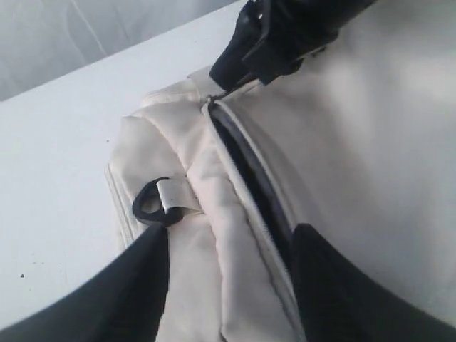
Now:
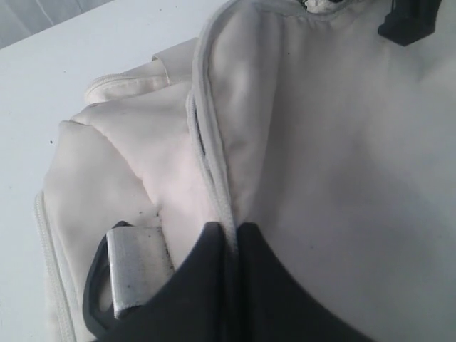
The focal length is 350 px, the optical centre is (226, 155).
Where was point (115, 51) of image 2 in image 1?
[156, 72]
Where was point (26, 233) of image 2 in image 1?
[82, 213]
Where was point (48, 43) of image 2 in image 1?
[102, 67]
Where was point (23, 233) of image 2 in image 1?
[79, 213]
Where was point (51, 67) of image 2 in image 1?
[104, 85]
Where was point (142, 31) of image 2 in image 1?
[179, 56]
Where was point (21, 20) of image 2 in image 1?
[80, 49]
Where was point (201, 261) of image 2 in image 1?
on the gripper
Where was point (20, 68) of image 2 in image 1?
[79, 86]
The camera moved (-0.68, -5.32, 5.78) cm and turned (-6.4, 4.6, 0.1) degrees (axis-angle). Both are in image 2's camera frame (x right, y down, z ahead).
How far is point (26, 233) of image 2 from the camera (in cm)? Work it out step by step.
Same point in image 1: (82, 213)
Lens distortion: small
Without the rotation = (82, 213) rotated by (6.4, -4.6, -0.1) degrees = (50, 175)
Disparity in y = 175 - 233 = -58 px
Pixels from centre = 175 - 155 = 20 px
Depth = (focal length * move down - pixels from centre * move ahead) / disparity = (350 * (-5.32) - 20 * 5.78) / (-58) = (-1862 - 115.6) / (-58) = -1977.6 / (-58) = 34.1 cm
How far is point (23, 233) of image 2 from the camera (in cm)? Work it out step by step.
Same point in image 1: (79, 213)
Lens distortion: small
Without the rotation = (79, 213) rotated by (6.4, -4.6, -0.1) degrees = (47, 175)
Disparity in y = 175 - 233 = -58 px
Pixels from centre = 175 - 155 = 20 px
Depth = (focal length * move down - pixels from centre * move ahead) / disparity = (350 * (-5.32) - 20 * 5.78) / (-58) = (-1862 - 115.6) / (-58) = -1977.6 / (-58) = 34.1 cm
